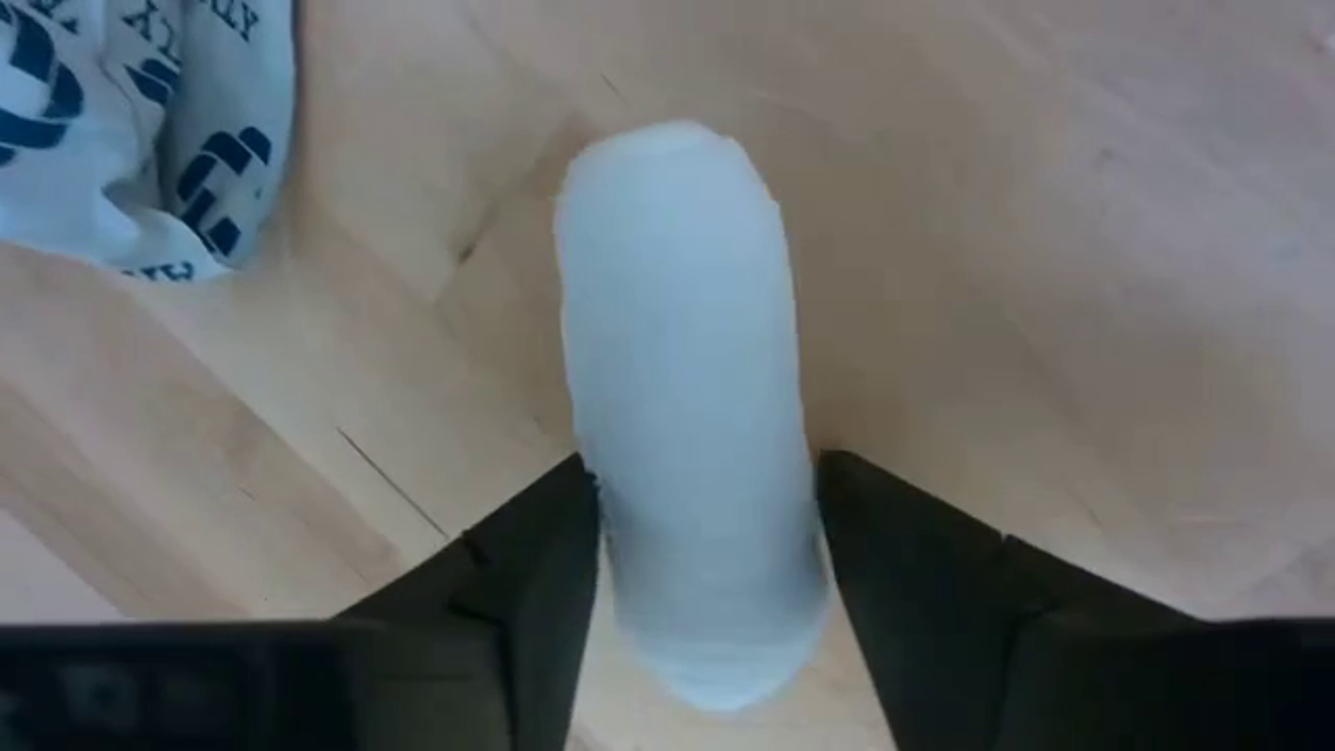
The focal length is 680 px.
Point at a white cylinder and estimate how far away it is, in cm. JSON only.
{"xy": [689, 376], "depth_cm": 9.2}
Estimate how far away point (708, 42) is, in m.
0.099
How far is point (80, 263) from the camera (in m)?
0.140
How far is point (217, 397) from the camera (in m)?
0.141
